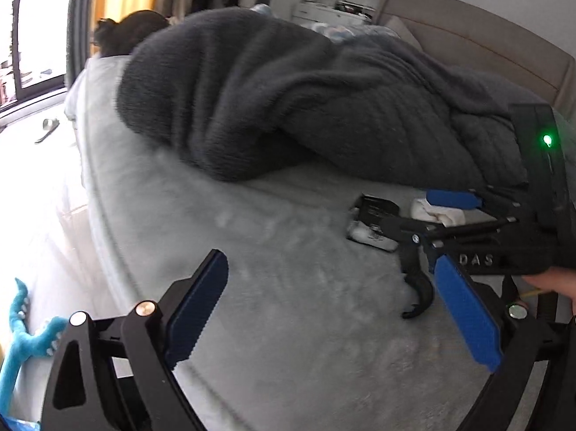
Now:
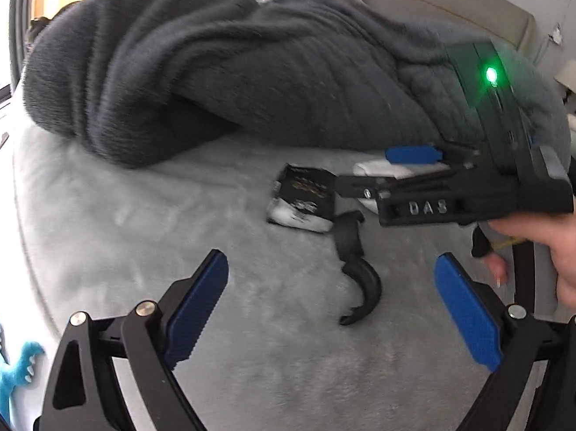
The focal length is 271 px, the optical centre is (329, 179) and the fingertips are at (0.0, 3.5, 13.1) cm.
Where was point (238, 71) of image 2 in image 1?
[332, 114]
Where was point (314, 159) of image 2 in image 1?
[380, 191]
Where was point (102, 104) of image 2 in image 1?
[213, 125]
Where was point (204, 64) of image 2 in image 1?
[307, 106]
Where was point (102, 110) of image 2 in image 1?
[212, 129]
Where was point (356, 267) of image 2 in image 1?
[416, 277]
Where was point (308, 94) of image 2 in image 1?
[383, 138]
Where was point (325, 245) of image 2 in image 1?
[391, 260]
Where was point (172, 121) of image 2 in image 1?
[266, 147]
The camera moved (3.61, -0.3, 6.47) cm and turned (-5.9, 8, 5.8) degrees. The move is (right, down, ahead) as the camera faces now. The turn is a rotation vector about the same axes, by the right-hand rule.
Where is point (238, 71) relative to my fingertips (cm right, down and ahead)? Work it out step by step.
In image 1: (332, 114)
Lens distortion: too large to triangulate
Estimated depth ≈ 22.1 cm
Right of the camera ≈ -8.3 cm
Down from the camera ≈ -9.7 cm
Offset = (right, down, depth) - fingertips = (-8.3, -9.7, 22.1) - (0.0, 3.5, 13.1) = (-8.3, -13.2, 9.0) cm
Is that point where the fingertips would close? no
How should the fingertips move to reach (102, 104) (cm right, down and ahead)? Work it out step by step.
In image 1: (213, 125)
Lens distortion: too large to triangulate
Estimated depth ≈ 16.1 cm
Right of the camera ≈ -19.1 cm
Down from the camera ≈ -6.3 cm
Offset = (right, down, depth) - fingertips = (-19.1, -6.3, 16.1) - (0.0, 3.5, 13.1) = (-19.1, -9.8, 3.0) cm
Is that point where the fingertips would close? no
